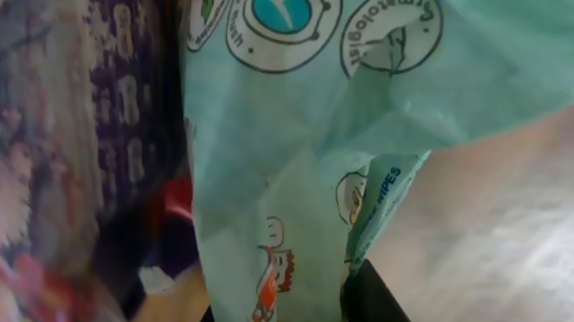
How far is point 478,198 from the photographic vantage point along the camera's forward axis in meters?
0.112

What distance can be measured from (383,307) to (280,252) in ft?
0.061

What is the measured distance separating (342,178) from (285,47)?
0.024 metres

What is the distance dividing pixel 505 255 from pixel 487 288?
11mm

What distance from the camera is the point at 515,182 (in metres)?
0.109

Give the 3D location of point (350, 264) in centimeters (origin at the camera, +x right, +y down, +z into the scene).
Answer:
(1.1, 1.8, 8.0)

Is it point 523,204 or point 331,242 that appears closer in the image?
point 331,242

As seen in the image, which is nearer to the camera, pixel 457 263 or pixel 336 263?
pixel 336 263

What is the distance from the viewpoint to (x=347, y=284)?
8.2 centimetres

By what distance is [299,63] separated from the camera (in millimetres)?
69

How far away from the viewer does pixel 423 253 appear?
120 mm

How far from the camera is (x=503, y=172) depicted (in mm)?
109

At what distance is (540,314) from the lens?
12.0 cm

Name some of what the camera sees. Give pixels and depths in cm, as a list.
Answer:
- green pouch (310, 72): 7.0 cm

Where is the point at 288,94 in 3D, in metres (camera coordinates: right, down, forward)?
(0.000, -0.011, 0.070)

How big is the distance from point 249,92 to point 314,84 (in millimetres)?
10

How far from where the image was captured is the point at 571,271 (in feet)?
0.374
